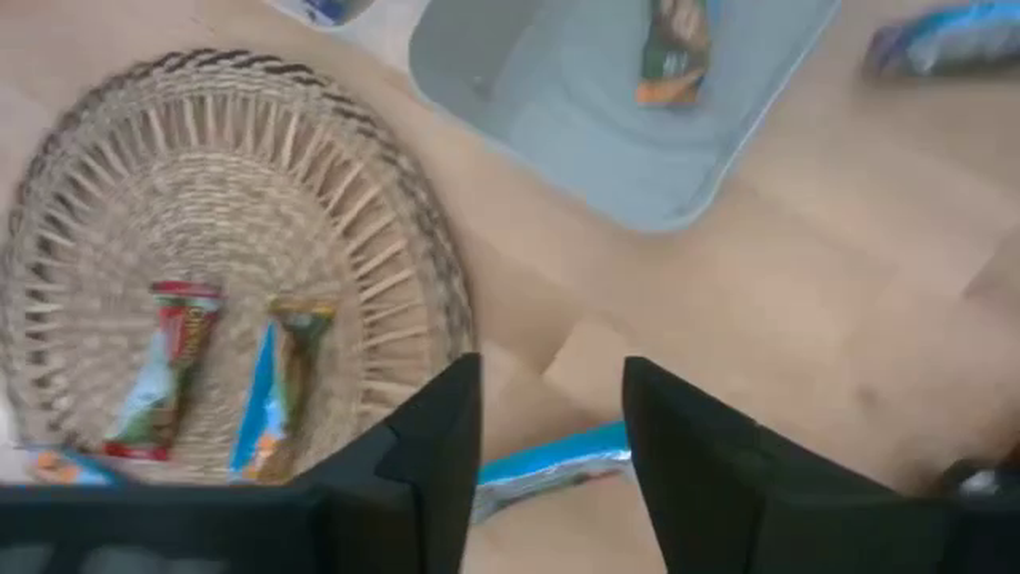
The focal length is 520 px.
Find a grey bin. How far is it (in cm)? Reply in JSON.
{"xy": [606, 129], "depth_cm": 26.1}
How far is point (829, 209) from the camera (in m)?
0.236
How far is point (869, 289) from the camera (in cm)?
23.2
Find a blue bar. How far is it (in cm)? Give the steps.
Position in the image: (549, 467)
Edge pixels: (539, 445), (553, 488)
Apparent span = √((553 − 539)² + (488 − 445)²) = 45 px
Physical span ≈ 2.3 cm
Depth = focal length × physical span / apparent span = 520 × 2.3 / 45 = 26.6 cm
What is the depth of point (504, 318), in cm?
28.4
